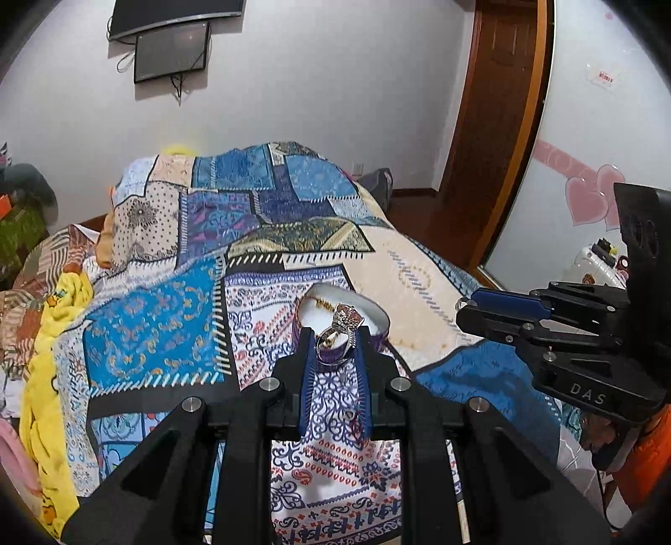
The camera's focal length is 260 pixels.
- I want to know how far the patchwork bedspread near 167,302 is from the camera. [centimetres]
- ~27.9 cm
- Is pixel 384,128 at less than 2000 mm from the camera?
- yes
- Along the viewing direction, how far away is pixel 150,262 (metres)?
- ~0.446 m
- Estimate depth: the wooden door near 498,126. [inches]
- ~53.9 in
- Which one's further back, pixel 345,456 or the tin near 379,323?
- the tin near 379,323
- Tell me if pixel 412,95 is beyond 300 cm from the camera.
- no
